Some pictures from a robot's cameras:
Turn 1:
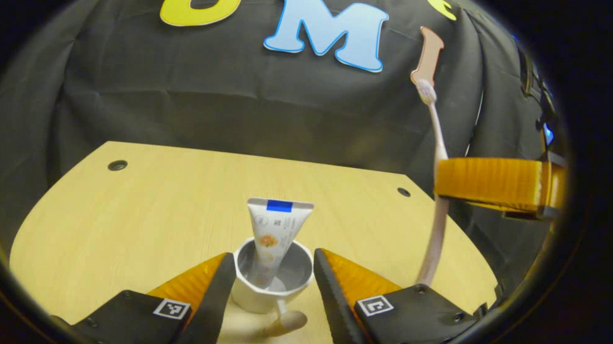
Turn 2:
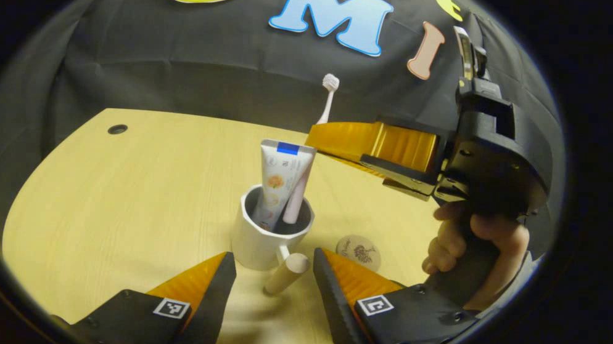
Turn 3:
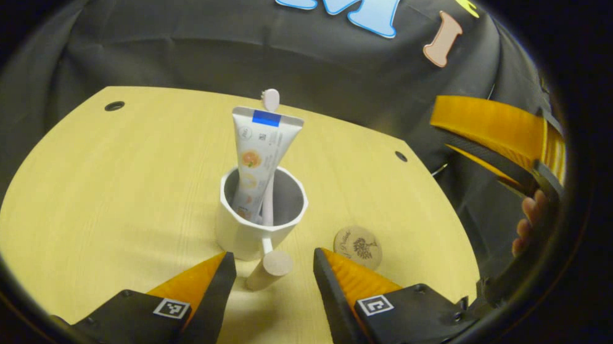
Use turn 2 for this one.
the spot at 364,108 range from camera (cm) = 70.2
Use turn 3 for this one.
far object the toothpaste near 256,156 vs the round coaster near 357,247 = round coaster
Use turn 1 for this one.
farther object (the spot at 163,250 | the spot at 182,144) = spot at 182,144
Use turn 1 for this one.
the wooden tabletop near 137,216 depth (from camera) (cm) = 22.8
